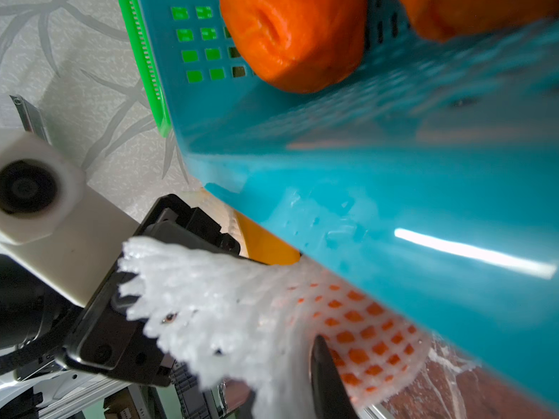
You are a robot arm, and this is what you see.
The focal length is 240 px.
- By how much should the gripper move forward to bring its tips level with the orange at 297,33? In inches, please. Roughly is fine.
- 2 inches
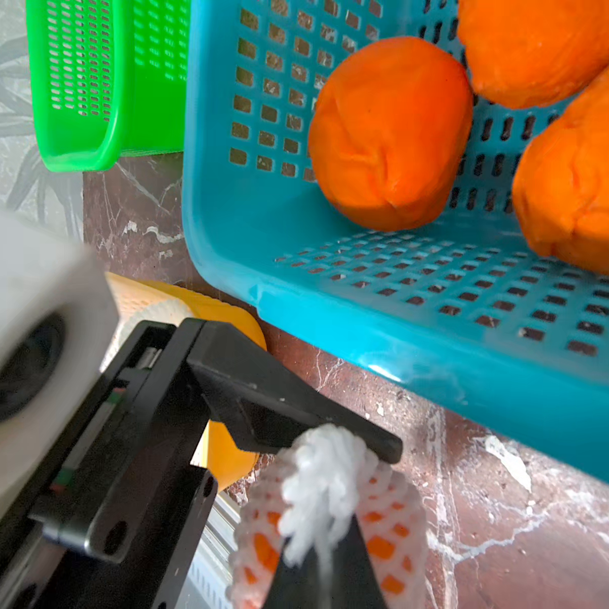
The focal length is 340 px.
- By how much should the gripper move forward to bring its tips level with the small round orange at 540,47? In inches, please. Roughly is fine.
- 3 inches
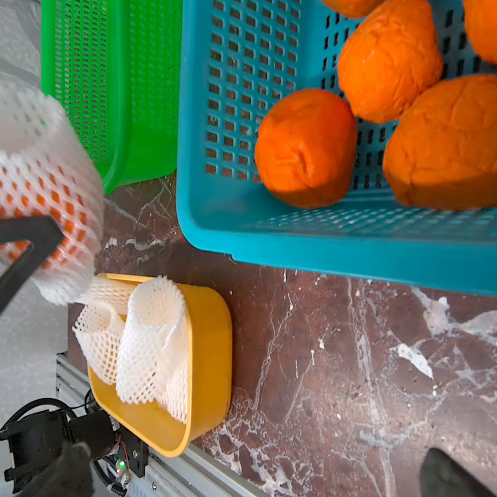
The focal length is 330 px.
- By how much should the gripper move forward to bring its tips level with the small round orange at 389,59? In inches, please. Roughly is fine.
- 6 inches
